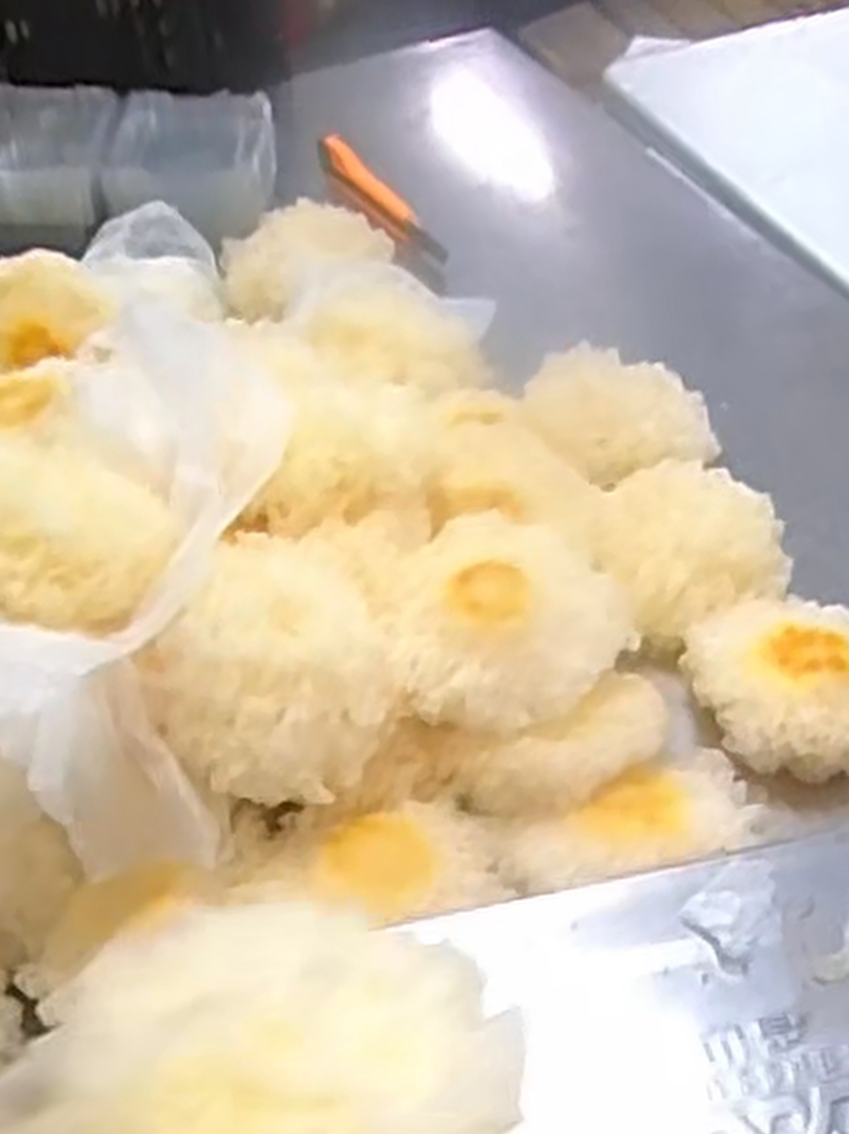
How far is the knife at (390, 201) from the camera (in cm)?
104.7
